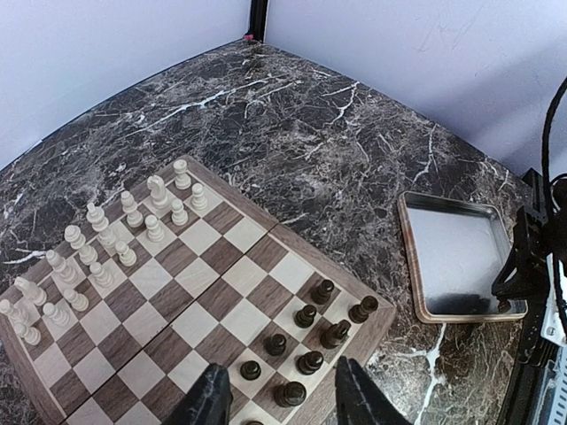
Q: Does the tray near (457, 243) lie on the left-hand or right-hand side of the gripper?
A: right
Q: Does the chessboard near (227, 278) lie on the left-hand or right-hand side of the gripper?
A: left
Q: Does the dark pawn near (304, 318) lie on the left-hand or right-hand side of the gripper?
A: right
Q: Estimate how much forward motion is left before the fingertips come level with the chessboard. Answer in metres. Number only.
A: 0.150
Q: how far till the fingertips are even with the tray
Answer in metres. Number only.
A: 0.233
